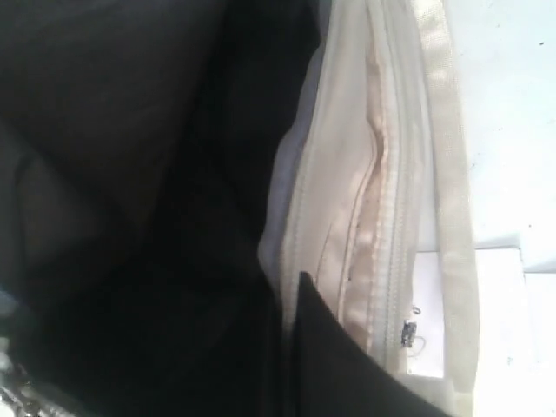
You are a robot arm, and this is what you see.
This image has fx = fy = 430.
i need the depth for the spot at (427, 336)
roughly 245 millimeters

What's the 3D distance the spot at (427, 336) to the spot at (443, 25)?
roughly 197 millimeters

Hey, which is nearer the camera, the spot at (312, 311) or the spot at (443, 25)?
the spot at (312, 311)

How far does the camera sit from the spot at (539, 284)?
roughly 242 millimeters

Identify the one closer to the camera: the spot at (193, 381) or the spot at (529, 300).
the spot at (193, 381)

